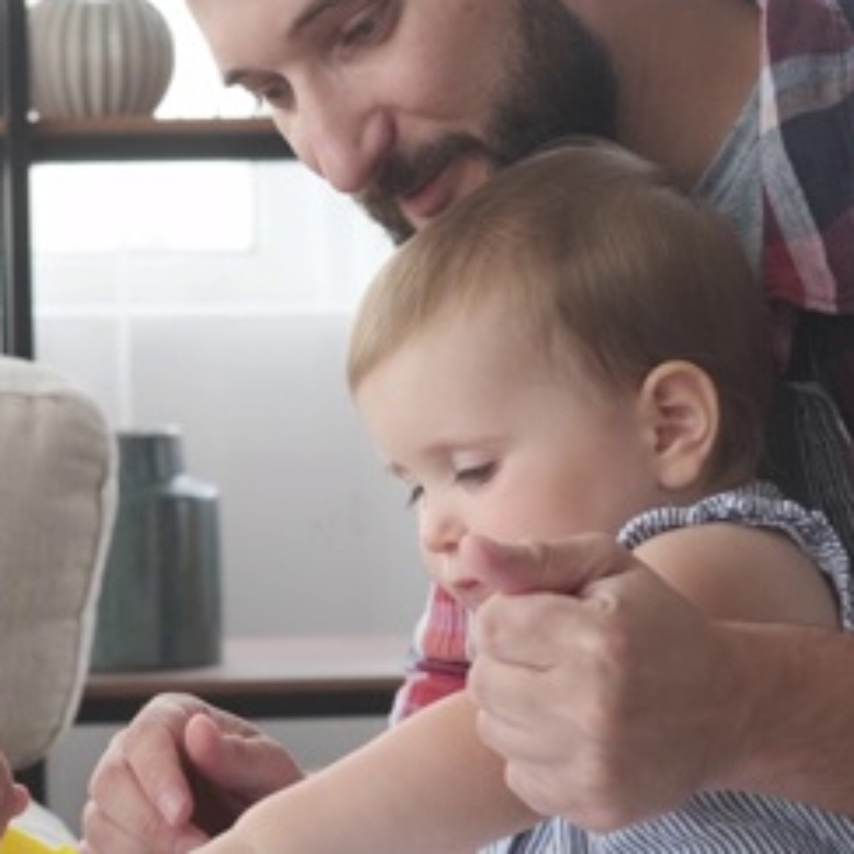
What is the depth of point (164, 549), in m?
3.37
